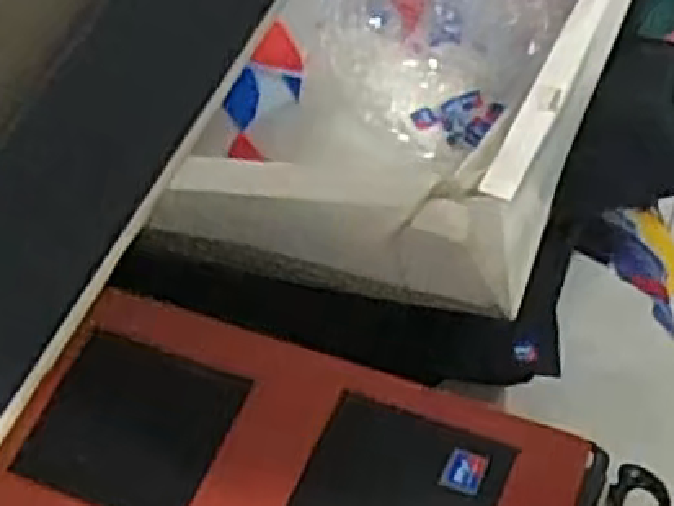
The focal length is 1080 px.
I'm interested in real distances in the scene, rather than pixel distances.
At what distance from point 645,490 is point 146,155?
1.545 feet

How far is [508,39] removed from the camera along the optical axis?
0.75m

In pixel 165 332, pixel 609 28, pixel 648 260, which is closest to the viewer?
pixel 165 332

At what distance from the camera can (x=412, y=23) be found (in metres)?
0.80

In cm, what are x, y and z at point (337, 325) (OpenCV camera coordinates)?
(0.1, 5.0, 75.0)

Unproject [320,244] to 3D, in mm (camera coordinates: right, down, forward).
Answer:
(-8, -5, 660)

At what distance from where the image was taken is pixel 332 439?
0.56 meters

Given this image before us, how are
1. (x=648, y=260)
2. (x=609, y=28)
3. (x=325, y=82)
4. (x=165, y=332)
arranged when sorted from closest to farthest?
(x=165, y=332), (x=609, y=28), (x=325, y=82), (x=648, y=260)

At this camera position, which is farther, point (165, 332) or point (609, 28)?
point (609, 28)

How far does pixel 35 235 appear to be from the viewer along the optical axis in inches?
11.21

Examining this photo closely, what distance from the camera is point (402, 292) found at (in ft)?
2.27

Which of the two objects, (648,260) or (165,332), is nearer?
(165,332)

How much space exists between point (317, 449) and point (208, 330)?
0.09 meters

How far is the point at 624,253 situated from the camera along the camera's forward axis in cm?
91.8

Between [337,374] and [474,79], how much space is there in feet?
0.98

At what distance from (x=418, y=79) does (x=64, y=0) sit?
1.608ft

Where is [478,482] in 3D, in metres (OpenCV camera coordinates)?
(0.071, 0.116, 0.537)

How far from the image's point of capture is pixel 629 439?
0.84m

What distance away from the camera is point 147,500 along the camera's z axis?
1.824 feet

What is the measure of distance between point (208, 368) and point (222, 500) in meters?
0.07

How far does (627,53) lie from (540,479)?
450 millimetres

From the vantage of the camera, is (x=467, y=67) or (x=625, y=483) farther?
(x=467, y=67)

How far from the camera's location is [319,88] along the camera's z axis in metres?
0.76
